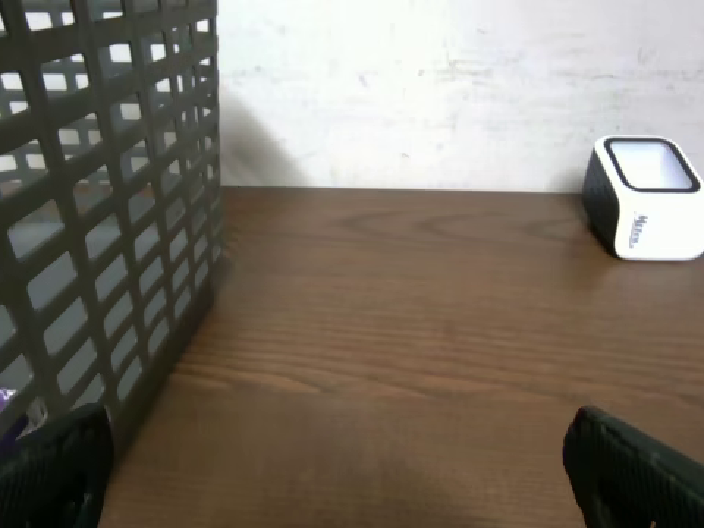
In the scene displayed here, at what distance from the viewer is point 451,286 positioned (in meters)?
0.421

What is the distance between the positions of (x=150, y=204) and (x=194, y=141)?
0.066 m

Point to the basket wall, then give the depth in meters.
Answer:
(82, 206), 0.193 meters

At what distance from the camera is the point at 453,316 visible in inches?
15.28

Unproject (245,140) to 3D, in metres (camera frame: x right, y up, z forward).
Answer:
(-0.129, 0.150, 0.571)

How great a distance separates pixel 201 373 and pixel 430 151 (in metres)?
0.375

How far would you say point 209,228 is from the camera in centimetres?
34.9

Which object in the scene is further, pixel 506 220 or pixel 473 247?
pixel 506 220

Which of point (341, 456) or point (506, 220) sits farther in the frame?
point (506, 220)

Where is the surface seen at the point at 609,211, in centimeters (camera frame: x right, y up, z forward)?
(24.9, 5.1, 47.0)

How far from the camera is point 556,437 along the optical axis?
291mm

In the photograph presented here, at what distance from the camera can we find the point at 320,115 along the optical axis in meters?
0.552

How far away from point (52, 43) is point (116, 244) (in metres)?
0.088

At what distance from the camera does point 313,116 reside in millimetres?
554

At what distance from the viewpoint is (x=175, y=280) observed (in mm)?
305

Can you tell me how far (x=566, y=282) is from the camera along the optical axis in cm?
42.7

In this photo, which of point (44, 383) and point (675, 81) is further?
point (675, 81)

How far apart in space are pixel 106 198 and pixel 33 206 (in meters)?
0.045
